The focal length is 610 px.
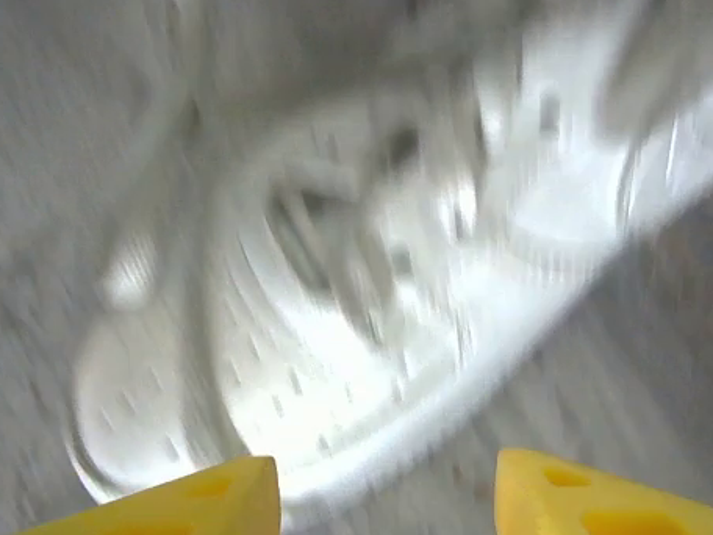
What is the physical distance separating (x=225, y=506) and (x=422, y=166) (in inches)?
5.72

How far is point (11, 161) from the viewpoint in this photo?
9.30 inches

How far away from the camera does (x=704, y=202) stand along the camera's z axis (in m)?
0.179

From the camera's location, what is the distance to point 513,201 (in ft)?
0.627

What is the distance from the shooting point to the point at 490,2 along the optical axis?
21.4 centimetres

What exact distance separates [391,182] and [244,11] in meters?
0.096

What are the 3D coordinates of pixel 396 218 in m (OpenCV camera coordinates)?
(0.013, -0.016, 0.198)

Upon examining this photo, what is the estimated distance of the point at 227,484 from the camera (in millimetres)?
82

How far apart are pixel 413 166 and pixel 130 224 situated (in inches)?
3.99

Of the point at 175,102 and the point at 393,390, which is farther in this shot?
the point at 175,102

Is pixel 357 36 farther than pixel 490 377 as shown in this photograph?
Yes

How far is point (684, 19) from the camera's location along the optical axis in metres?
0.197

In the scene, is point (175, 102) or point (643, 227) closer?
point (643, 227)

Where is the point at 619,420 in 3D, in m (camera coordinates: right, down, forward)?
(0.073, 0.042, 0.167)

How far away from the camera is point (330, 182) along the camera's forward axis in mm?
206

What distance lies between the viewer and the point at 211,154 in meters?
0.219

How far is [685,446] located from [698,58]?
0.123 metres
